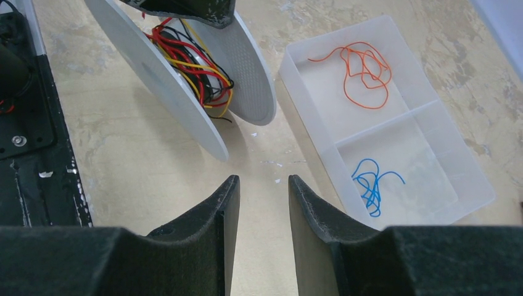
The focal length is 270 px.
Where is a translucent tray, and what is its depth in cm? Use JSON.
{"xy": [404, 135], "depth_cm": 40.1}
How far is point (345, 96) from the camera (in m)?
0.404
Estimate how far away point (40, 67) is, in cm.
35.4
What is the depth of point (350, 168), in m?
0.378
